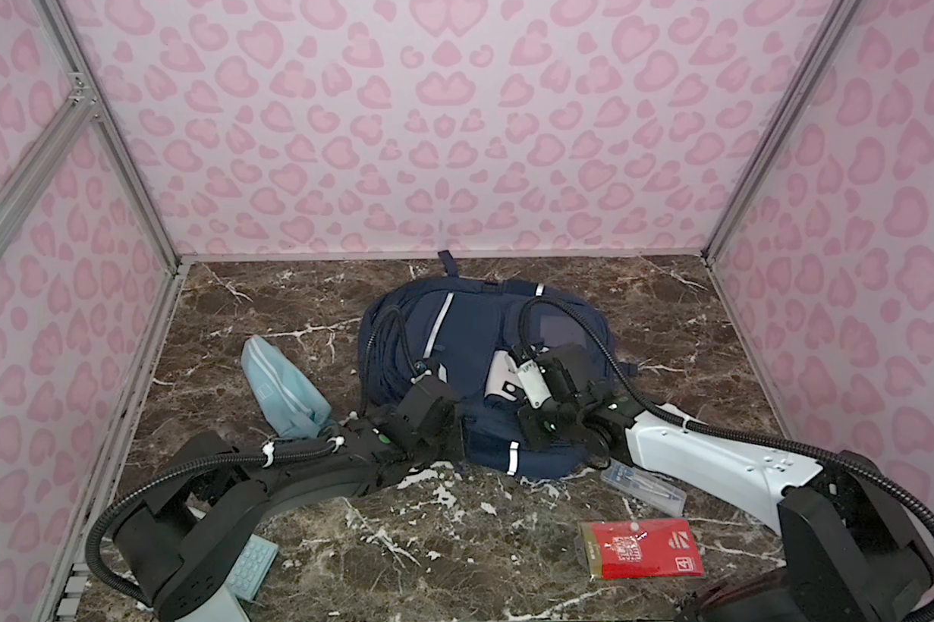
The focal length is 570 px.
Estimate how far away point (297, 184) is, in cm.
112.8
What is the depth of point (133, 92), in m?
0.98
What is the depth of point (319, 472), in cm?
55.8
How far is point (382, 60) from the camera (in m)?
0.95
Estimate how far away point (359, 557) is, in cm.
83.8
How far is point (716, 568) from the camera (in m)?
0.82
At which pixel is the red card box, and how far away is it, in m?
(615, 551), 0.835 m
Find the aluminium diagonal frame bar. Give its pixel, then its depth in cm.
(78, 104), 91.3 cm
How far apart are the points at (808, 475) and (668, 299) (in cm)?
72.4
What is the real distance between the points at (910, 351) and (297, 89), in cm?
101.4
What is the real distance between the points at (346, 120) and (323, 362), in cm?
44.5
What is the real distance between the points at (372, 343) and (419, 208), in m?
0.32
